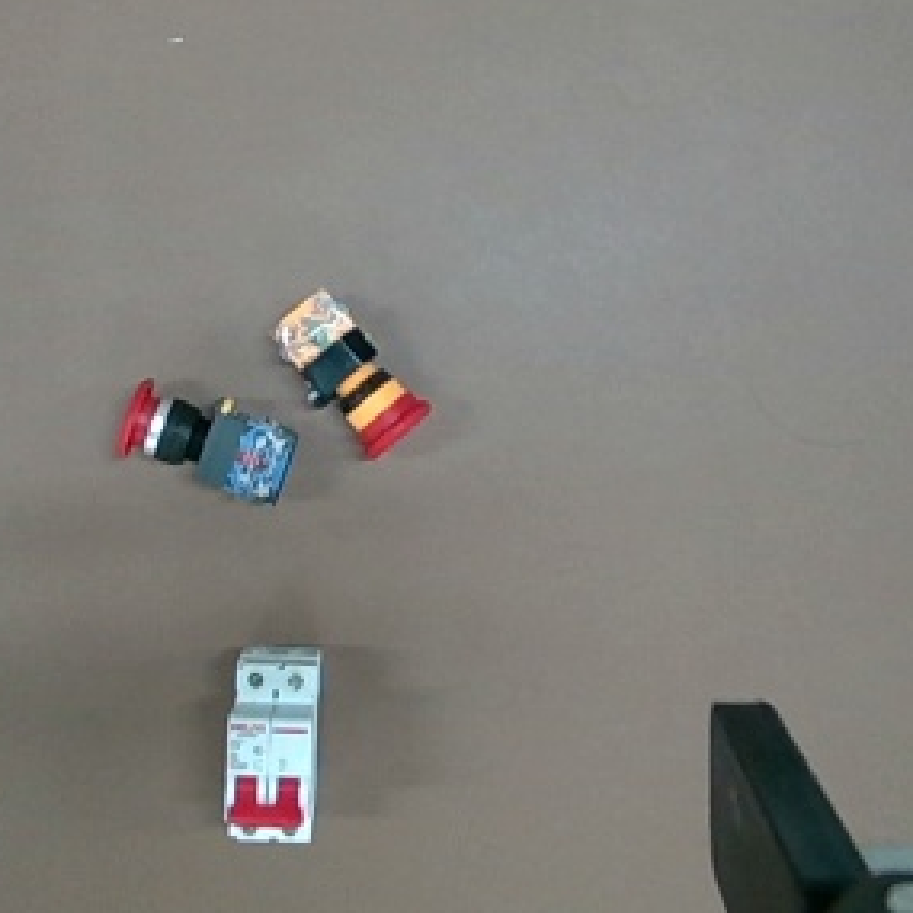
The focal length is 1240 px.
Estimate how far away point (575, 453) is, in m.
0.592
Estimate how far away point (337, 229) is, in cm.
59.5
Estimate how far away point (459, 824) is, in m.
0.581
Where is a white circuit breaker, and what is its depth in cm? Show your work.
Location: (273, 722)
Opposite edges: (268, 842), (276, 650)
Size in the image = √((276 − 268)² + (842 − 650)²) = 192 px
Real size ≈ 7.8 cm
Distance from the camera = focal length × real size ÷ size in the image = 1240 × 7.8 ÷ 192 = 50.4 cm
